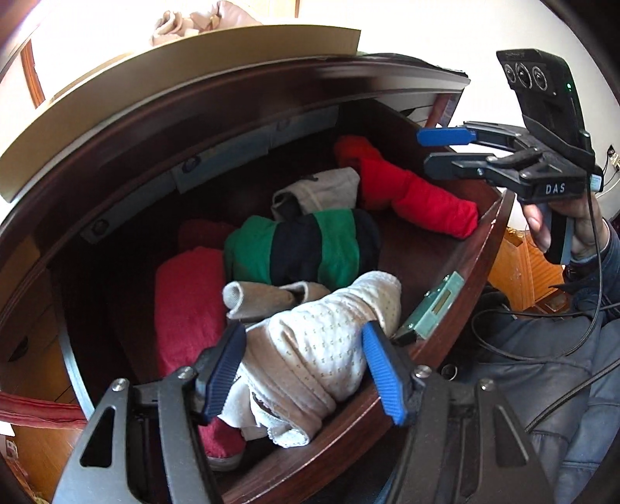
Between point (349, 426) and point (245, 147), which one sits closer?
point (349, 426)

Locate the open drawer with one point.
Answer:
(457, 271)

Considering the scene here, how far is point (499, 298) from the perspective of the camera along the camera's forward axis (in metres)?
0.22

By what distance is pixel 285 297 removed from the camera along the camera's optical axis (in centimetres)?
13.9

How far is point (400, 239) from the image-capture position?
9.08 inches

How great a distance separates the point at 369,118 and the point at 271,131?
128 mm

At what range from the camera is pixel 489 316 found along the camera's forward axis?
20.8 cm

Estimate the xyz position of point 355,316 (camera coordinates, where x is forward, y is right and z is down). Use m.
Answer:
(0.117, 0.026, 0.026)

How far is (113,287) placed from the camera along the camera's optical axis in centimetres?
18.0

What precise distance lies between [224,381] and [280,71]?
158 millimetres

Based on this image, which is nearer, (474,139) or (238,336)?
(238,336)

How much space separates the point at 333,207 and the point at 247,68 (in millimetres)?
127

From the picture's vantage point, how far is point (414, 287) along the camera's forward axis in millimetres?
204

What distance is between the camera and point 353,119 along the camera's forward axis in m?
0.28

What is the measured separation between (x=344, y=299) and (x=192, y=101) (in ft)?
0.44

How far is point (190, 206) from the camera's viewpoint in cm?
23.0

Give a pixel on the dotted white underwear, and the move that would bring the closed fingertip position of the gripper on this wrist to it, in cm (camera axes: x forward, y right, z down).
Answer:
(321,349), offset (-2.2, 0.9, 0.6)

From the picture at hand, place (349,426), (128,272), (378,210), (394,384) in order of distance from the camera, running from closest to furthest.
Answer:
(394,384)
(349,426)
(128,272)
(378,210)

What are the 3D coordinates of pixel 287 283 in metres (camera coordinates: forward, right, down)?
(0.151, -0.010, 0.011)
